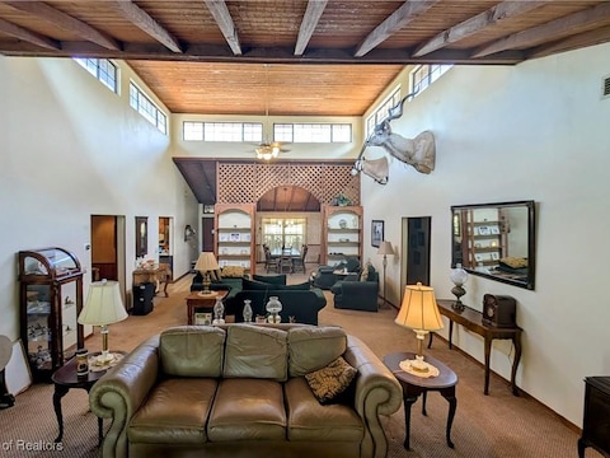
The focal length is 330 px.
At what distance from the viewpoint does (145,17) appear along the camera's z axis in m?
2.40

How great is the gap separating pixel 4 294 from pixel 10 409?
109 centimetres

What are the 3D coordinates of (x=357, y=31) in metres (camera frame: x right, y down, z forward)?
(0.46, -1.76, 2.97)

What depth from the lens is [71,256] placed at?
3860 millimetres

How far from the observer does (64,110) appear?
404 centimetres

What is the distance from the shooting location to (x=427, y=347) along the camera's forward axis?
4.90 metres

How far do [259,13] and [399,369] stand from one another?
3.14m

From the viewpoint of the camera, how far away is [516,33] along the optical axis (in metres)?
2.97

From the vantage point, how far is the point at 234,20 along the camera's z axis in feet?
8.88

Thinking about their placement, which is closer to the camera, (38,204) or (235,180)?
(38,204)

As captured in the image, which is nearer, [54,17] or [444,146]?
[54,17]

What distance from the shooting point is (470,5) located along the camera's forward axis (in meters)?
2.49

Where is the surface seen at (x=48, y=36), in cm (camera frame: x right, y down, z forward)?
(-236, -177, 284)

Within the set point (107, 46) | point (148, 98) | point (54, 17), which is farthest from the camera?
point (148, 98)

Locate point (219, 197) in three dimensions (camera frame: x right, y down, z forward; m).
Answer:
(-2.58, -0.92, 9.56)

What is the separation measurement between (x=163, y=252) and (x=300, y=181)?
14.5 feet

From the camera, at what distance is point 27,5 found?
215cm

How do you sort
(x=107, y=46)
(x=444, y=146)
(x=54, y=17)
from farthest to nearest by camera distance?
(x=444, y=146) > (x=107, y=46) > (x=54, y=17)

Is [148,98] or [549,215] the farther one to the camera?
[148,98]

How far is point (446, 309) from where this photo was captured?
433cm

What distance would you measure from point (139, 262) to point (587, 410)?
273 inches

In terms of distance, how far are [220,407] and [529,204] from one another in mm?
3372

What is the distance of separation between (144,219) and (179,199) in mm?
3023
